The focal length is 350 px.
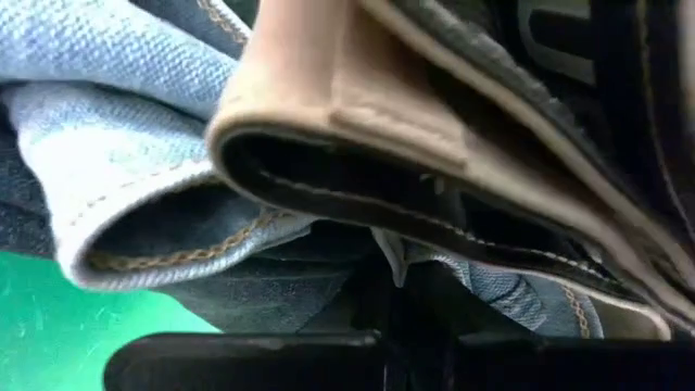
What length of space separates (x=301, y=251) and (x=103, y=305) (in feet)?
0.772

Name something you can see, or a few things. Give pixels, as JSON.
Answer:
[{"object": "dark denim", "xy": [315, 292]}]

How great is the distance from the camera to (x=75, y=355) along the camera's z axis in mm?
232

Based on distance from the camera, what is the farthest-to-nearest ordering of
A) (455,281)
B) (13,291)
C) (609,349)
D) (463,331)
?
(13,291) > (455,281) > (463,331) > (609,349)

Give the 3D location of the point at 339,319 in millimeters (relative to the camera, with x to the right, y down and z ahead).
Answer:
(-2, 21, 61)

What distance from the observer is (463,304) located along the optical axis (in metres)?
0.067

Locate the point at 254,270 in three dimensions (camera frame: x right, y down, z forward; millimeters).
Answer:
(-26, 20, 96)

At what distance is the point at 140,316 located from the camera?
0.267 meters

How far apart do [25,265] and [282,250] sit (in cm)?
22.3

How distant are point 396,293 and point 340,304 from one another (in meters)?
0.024

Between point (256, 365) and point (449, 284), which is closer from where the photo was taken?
point (256, 365)

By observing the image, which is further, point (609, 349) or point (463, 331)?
point (463, 331)

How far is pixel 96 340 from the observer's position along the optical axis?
9.56 inches

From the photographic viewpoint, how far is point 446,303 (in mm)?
67

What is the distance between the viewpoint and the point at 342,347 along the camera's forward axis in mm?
35

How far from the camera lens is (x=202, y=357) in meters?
0.036

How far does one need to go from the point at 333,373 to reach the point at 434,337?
3.4 cm

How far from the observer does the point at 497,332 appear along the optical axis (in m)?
0.057
